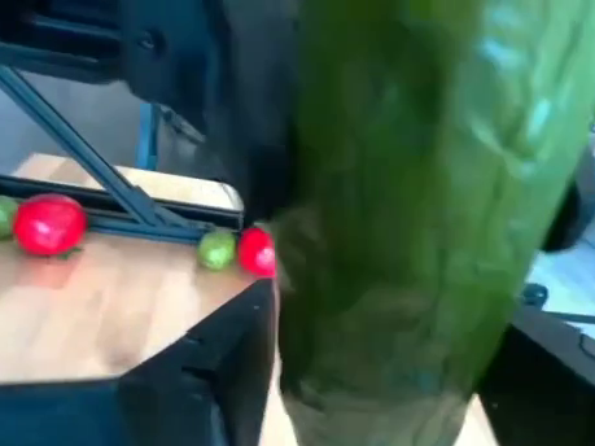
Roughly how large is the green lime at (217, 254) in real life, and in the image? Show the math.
Real size ~ 4.9 cm
Edge pixels: (217, 230), (217, 269)
Apparent size = 269 - 230 = 39 px
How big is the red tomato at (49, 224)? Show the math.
Real size ~ 6.7 cm
Edge pixels: (49, 195), (49, 254)
Apparent size = 254 - 195 = 59 px
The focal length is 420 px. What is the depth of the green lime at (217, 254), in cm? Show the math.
Depth = focal length * real size / apparent size = 420 * 4.9 / 39 = 52.8 cm
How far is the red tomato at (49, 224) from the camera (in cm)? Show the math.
Depth = focal length * real size / apparent size = 420 * 6.7 / 59 = 47.7 cm
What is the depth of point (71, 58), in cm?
10.6
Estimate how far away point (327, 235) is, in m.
0.06
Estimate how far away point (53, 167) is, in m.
0.63
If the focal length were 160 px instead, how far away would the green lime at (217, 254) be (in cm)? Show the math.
Depth = focal length * real size / apparent size = 160 * 4.9 / 39 = 20.1 cm
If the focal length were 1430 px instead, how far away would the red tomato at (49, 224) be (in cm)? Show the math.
Depth = focal length * real size / apparent size = 1430 * 6.7 / 59 = 162.4 cm
